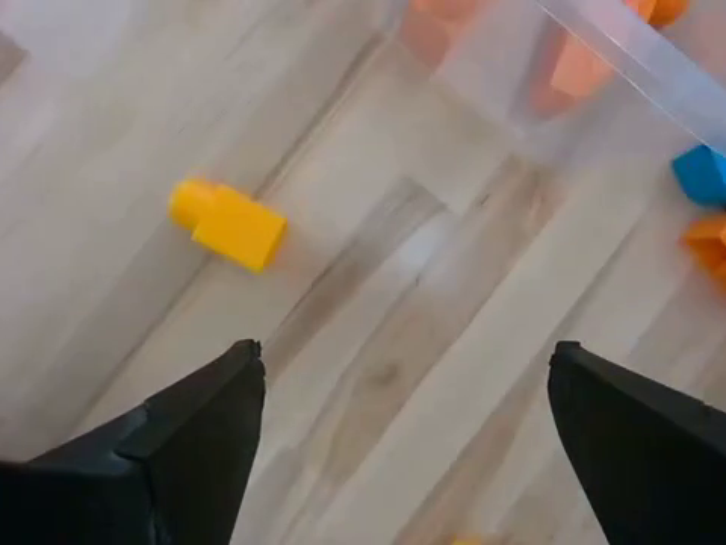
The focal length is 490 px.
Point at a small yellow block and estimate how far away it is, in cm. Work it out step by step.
Location: (236, 227)
Edges: (172, 194), (277, 247)
Span in pixels = sqrt((277 - 172)^2 + (247 - 194)^2) = 118 px
Actual span ≈ 6.2 cm
Distance from the camera = focal length * actual span / span in pixels = 490 * 6.2 / 118 = 25.7 cm
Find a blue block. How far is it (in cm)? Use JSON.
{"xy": [720, 182], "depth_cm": 26.9}
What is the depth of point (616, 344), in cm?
29.6
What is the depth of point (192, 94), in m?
0.269
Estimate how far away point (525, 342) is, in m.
0.291
